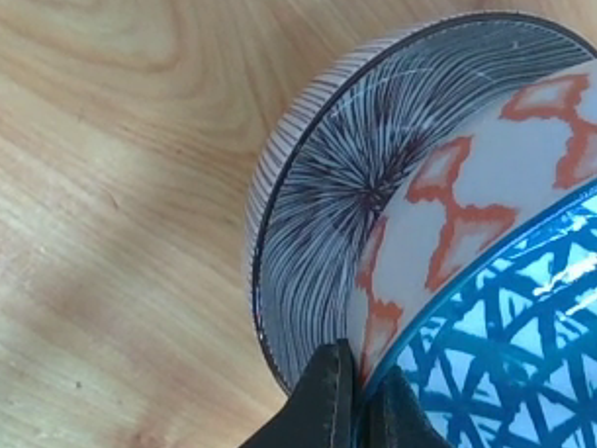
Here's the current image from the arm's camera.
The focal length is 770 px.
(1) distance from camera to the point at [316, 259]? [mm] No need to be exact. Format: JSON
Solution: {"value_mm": 165}
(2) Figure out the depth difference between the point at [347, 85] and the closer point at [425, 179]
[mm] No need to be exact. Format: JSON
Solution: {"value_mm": 27}
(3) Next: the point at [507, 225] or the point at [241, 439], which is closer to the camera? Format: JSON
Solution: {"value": "point at [507, 225]"}
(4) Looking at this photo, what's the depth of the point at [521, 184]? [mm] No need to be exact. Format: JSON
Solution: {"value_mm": 106}
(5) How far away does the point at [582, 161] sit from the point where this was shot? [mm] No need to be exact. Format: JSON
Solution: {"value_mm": 102}
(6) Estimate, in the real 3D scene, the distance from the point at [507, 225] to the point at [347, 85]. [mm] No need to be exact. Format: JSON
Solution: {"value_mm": 61}
